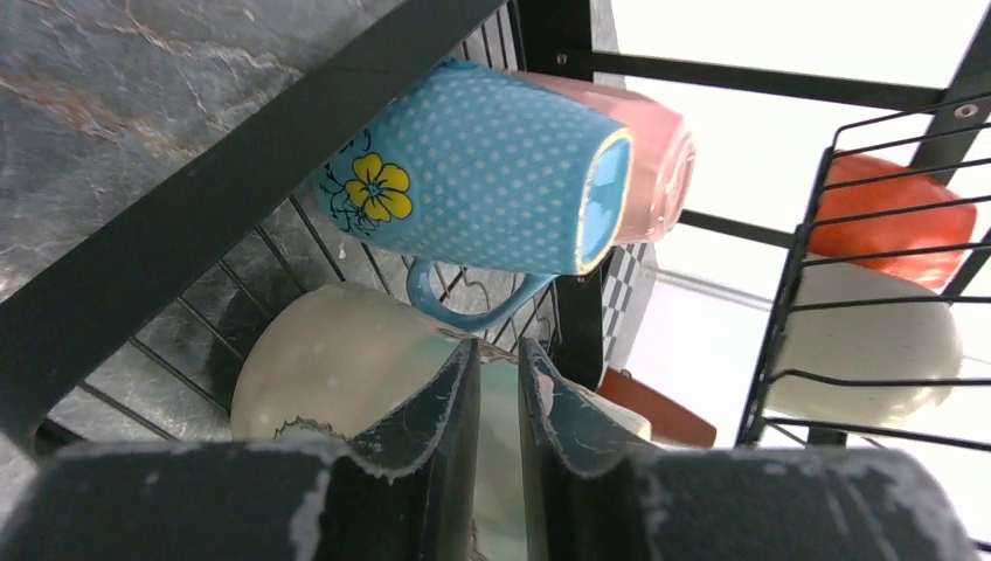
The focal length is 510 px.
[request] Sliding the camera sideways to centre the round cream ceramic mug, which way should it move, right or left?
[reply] left
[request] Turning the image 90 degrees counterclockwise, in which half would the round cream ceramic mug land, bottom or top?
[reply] bottom
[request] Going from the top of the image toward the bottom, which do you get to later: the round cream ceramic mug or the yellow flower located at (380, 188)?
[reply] the round cream ceramic mug
